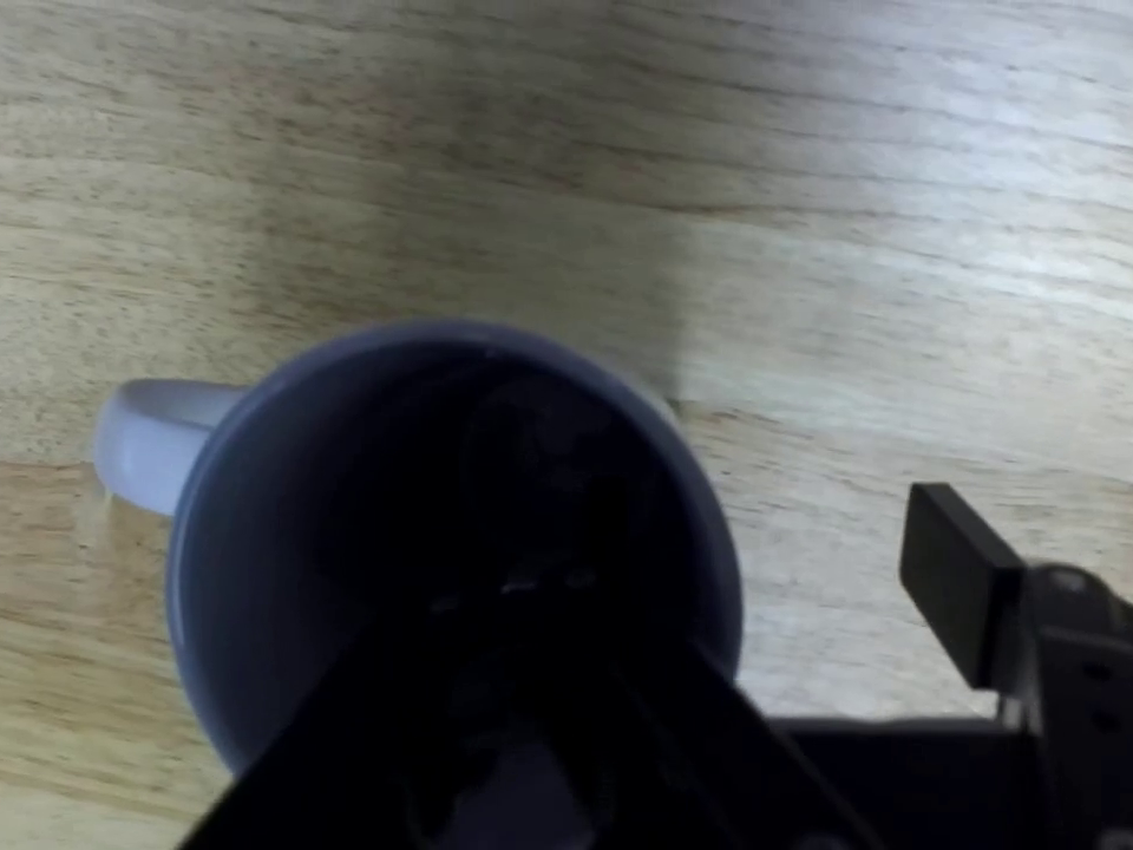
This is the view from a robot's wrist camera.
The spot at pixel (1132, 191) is 0.000 metres above the table.
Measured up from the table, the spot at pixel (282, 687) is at 0.114 metres.
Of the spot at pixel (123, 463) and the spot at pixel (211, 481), the spot at pixel (211, 481) is higher.
